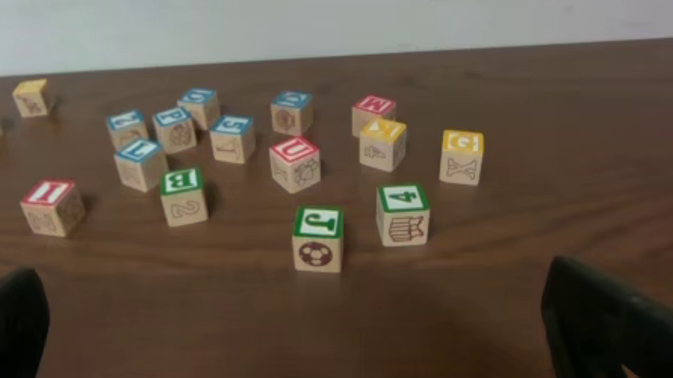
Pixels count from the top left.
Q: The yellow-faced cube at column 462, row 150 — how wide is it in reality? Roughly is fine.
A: 29 mm.
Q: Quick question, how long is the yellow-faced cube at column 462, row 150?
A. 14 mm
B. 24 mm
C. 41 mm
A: C
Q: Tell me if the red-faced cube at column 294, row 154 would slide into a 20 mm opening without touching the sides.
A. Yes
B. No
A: B
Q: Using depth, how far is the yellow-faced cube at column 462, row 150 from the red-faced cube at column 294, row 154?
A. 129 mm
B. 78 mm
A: A
